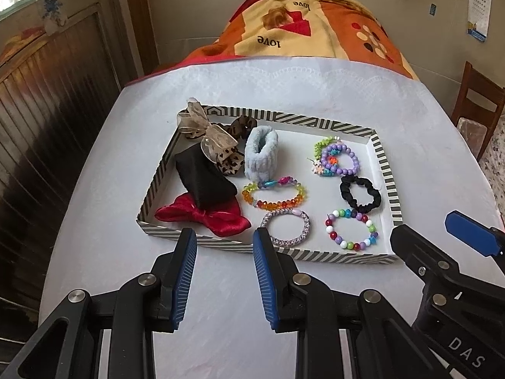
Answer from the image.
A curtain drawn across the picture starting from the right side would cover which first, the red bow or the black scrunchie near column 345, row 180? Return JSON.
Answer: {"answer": "the black scrunchie"}
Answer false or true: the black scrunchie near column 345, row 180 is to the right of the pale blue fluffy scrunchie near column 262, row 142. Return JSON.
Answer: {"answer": "true"}
